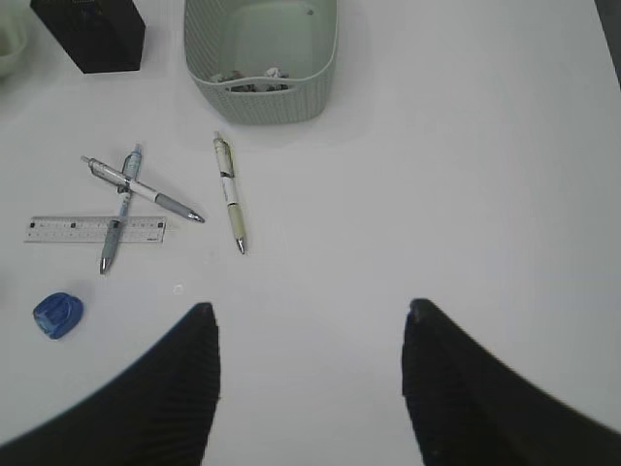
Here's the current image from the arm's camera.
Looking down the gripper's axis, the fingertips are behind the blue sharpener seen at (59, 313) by 0.29 metres.
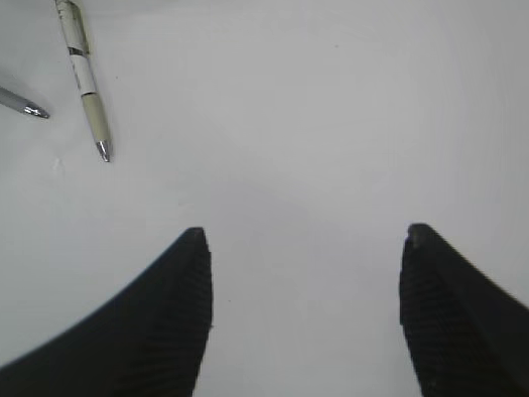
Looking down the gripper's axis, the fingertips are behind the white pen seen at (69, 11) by 0.31 metres.
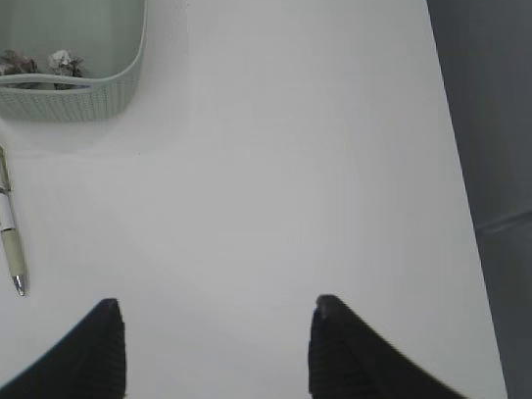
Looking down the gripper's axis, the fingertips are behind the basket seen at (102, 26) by 0.41 metres.
